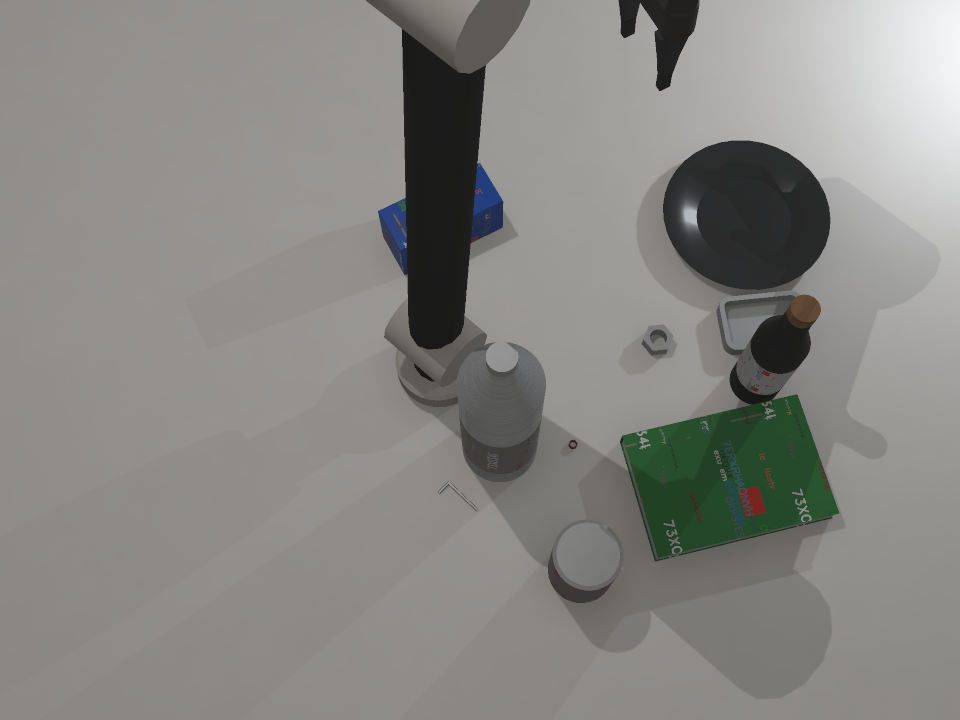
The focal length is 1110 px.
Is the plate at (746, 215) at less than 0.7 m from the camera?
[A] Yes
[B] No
B
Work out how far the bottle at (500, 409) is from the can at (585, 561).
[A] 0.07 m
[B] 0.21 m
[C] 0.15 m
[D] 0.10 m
B
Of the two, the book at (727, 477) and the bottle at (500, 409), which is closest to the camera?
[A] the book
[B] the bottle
B
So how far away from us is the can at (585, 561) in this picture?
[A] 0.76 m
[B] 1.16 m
B
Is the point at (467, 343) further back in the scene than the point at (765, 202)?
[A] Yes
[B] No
B
